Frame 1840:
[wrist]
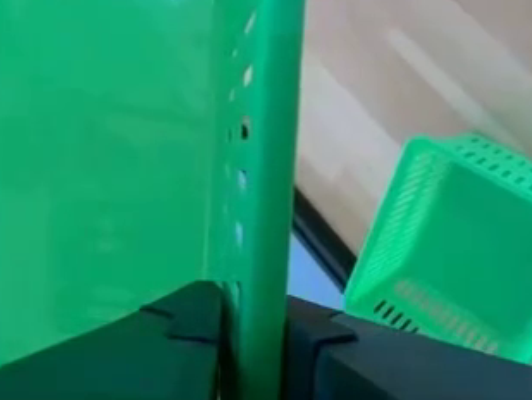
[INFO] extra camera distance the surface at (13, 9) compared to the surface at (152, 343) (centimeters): 9.7
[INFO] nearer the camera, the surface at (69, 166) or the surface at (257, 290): surface at (257, 290)
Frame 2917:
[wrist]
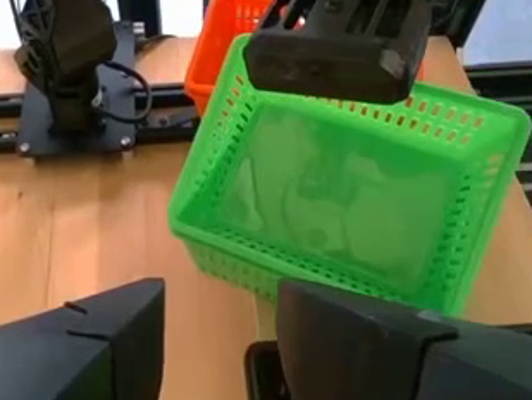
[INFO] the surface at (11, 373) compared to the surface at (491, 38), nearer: surface at (11, 373)
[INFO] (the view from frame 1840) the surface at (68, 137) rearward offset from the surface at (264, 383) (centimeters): 8.6
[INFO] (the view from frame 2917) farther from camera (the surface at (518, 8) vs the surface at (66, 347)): surface at (518, 8)
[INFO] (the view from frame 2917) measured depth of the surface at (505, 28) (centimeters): 196.5
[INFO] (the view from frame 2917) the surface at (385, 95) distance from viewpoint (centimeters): 19.6
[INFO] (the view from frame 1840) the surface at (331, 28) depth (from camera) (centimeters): 41.6
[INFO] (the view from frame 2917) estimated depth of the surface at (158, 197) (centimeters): 58.3
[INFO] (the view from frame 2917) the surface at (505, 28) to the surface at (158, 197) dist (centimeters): 172.6
